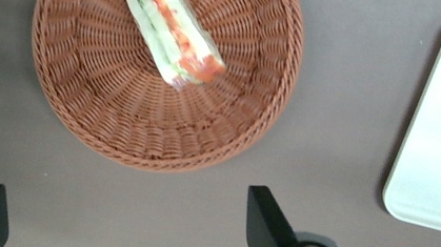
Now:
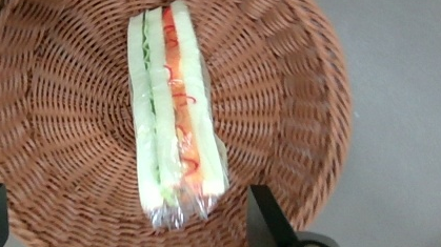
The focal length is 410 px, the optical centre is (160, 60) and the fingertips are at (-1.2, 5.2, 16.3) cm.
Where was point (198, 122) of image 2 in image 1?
[181, 21]
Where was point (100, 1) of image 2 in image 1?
out of view
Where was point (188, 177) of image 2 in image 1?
[186, 52]
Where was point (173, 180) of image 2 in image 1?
[177, 57]
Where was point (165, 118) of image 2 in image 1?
[162, 29]
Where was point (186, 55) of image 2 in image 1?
out of view
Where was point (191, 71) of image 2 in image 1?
out of view
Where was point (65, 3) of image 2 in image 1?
out of view
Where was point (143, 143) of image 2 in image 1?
[153, 48]
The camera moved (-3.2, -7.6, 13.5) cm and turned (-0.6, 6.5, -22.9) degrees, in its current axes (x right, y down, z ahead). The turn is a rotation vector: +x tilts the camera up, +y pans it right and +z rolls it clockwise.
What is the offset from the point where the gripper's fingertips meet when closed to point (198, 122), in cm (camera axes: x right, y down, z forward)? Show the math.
In image 1: (181, 21)
Lens distortion: small
Without the rotation = (181, 21) rotated by (0.6, -6.5, 22.9) degrees = (150, 19)
Disparity in y = 19 - 122 = -103 px
Pixels from centre = 19 - 60 = -41 px
Depth = (focal length * move down - pixels from centre * move ahead) / disparity = (410 * (-7.6) - (-41) * 13.5) / (-103) = (-3116 - (-553.5)) / (-103) = -2562.5 / (-103) = 24.9 cm
Right of the camera = (x - centre x) * depth / focal length = (198 - 160) * 24.9 / 410 = 2.3 cm
Down from the camera = (y - centre y) * depth / focal length = (122 - 60) * 24.9 / 410 = 3.8 cm
Offset = (right, down, depth) - fingertips = (2.3, 3.8, 24.9) - (-1.2, 5.2, 16.3) = (3.5, -1.4, 8.6) cm
Between the fingers? no
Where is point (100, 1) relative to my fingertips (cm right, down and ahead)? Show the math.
In image 1: out of view, so can't triangulate
Depth ≈ 33.2 cm
Right of the camera = (x - centre x) * depth / focal length = (100 - 160) * 33.2 / 410 = -4.9 cm
Down from the camera = (y - centre y) * depth / focal length = (1 - 60) * 33.2 / 410 = -4.8 cm
Offset = (right, down, depth) - fingertips = (-4.9, -4.8, 33.2) - (-1.2, 5.2, 16.3) = (-3.7, -10.0, 16.9) cm
Between the fingers? no
